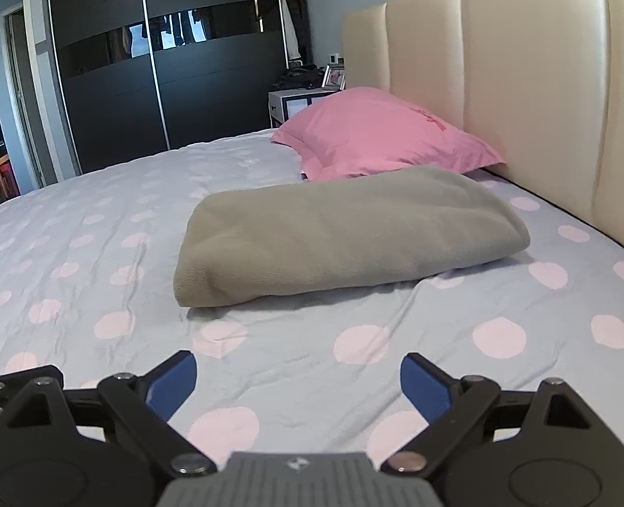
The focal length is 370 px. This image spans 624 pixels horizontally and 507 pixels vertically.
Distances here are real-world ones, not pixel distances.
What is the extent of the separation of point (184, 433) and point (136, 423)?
0.296m

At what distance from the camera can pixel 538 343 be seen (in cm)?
36.6

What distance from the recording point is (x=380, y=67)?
1.283 metres

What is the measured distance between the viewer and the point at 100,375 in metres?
0.379

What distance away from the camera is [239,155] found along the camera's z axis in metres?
1.239

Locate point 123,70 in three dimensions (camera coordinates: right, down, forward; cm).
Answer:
(-123.7, -123.3, 198.8)

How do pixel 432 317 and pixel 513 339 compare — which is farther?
pixel 432 317

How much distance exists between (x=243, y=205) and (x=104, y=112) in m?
2.192

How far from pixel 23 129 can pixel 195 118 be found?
2173 millimetres

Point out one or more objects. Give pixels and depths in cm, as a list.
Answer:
- folded grey fleece cloth [345,237]: 49.4 cm
- bed sheet [404,331]: 41.8 cm
- pink pillow [385,134]: 84.5 cm
- cream padded headboard [552,85]: 58.6 cm

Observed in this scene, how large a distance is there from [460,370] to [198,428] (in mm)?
275

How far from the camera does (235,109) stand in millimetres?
2300

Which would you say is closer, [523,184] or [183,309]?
[183,309]

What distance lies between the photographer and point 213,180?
101.0cm

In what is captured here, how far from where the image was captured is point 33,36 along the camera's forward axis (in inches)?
62.40

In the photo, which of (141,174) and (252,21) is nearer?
(141,174)

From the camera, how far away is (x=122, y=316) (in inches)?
19.08

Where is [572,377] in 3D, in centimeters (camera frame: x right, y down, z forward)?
(28.8, 13.3, 31.3)
